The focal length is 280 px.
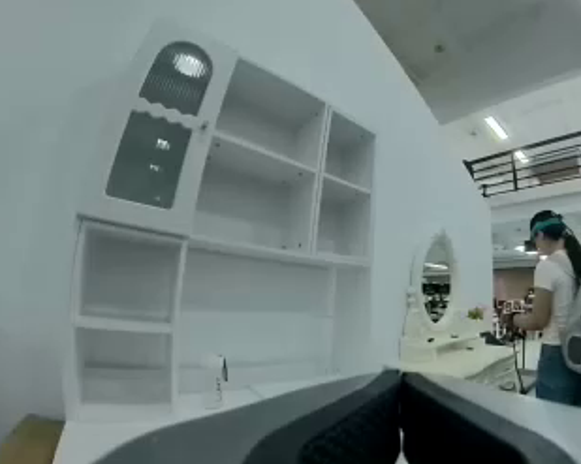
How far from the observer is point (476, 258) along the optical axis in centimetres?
217.8

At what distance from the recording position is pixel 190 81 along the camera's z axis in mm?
894

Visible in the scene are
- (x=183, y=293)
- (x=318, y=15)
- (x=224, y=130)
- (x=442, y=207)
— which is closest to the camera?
(x=183, y=293)

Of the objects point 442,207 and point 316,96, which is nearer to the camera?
point 316,96

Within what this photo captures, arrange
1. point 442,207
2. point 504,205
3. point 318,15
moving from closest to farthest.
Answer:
point 318,15 < point 442,207 < point 504,205

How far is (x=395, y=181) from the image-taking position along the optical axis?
1.692 meters

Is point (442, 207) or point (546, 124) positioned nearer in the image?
point (442, 207)

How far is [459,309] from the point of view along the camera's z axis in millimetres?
1868

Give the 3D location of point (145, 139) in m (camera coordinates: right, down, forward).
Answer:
(-0.424, -0.255, 0.822)

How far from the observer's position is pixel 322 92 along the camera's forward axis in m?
1.444

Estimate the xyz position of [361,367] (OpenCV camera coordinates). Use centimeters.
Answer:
(27.5, 58.5, 112.8)

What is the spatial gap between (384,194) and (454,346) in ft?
3.858

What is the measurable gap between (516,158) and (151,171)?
18.007ft

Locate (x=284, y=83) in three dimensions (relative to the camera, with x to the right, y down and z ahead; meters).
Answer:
(-0.049, -0.577, 1.079)

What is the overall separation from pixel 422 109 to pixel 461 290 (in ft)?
4.969

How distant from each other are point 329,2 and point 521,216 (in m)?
4.282

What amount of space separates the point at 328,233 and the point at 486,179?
452.3cm

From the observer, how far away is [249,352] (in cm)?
114.9

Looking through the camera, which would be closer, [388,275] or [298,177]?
[298,177]

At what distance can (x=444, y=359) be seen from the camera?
1460mm

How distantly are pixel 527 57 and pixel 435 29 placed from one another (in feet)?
6.097

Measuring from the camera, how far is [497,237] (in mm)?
4431

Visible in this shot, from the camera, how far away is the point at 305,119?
128.0 centimetres
